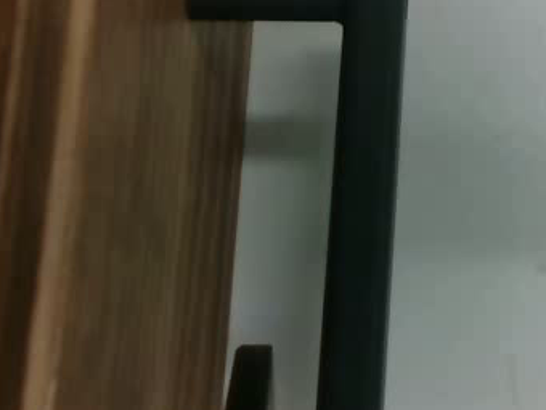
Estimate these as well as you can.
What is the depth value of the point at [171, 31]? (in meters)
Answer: 0.242 metres
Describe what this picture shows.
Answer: A blurry close-up shows a dark bar in front of a pale surface, with a brown wood-grain surface on the left.
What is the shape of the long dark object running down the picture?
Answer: It is a long, straight bar that meets a shorter arm at a right angle near the top.
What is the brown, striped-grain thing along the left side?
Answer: A wood-grain surface
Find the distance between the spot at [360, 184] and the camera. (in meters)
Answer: 0.238 metres
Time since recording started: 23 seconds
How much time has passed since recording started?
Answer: 23 seconds have passed since recording started.
